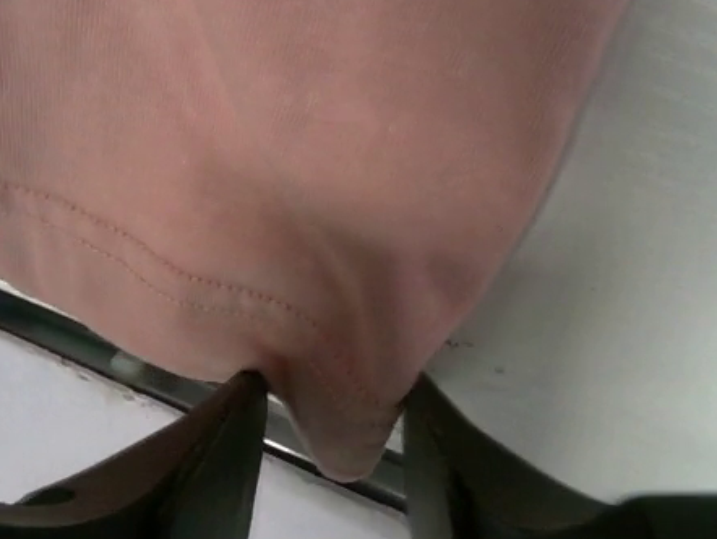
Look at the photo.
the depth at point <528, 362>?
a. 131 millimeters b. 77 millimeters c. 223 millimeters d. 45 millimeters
a
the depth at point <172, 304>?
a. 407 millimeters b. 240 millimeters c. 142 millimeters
c
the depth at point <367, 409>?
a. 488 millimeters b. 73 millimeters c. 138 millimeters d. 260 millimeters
c
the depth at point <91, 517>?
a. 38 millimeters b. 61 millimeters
b
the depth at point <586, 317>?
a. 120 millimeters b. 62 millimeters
a
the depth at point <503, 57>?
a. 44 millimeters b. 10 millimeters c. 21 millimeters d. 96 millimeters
d
